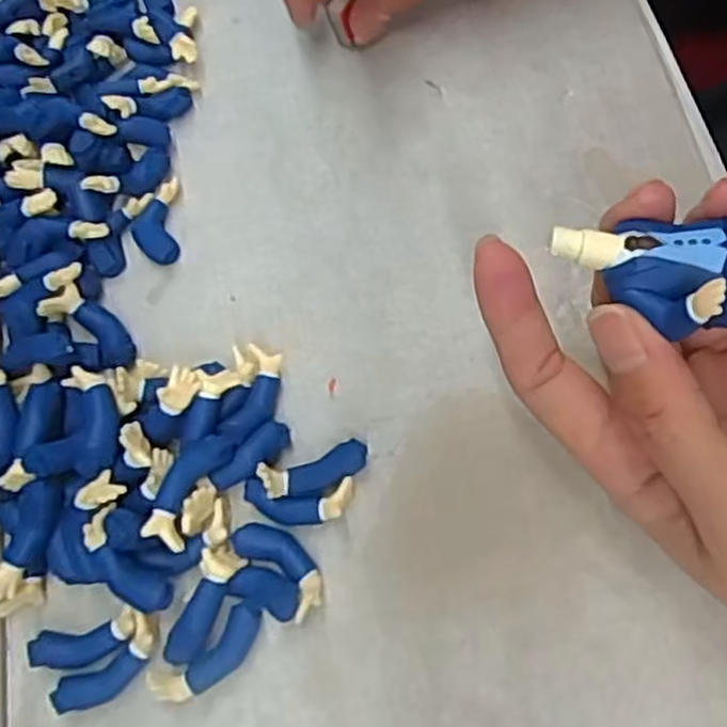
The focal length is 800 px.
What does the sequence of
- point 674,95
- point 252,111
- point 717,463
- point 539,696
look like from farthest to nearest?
point 252,111, point 674,95, point 539,696, point 717,463

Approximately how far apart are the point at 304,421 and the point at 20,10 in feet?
0.553

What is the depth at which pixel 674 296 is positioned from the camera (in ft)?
0.548

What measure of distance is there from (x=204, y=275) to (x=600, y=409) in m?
0.131

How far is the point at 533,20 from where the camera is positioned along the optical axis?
0.261 m

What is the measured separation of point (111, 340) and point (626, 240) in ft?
0.512

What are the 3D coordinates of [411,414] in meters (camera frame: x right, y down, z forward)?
(0.015, 0.014, 0.238)

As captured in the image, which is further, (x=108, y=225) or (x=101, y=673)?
(x=108, y=225)

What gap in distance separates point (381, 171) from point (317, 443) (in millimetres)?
87

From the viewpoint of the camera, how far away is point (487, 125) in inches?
9.94

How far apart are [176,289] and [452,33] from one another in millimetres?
126

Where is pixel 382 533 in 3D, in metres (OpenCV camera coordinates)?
(0.007, 0.045, 0.232)

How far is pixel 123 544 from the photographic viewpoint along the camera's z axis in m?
0.225

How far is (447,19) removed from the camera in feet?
0.876

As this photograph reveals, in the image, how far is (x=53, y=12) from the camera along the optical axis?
276 mm

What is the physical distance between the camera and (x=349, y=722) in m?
0.223

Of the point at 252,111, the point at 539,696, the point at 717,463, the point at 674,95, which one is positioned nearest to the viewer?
the point at 717,463

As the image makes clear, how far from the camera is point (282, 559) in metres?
0.229

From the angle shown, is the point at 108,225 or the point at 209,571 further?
the point at 108,225

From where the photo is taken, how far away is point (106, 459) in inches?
9.10

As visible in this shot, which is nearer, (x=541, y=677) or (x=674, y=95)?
(x=541, y=677)

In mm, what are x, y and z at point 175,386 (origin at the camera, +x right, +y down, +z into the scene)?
(-48, 4, 231)

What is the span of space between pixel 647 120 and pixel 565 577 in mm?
143
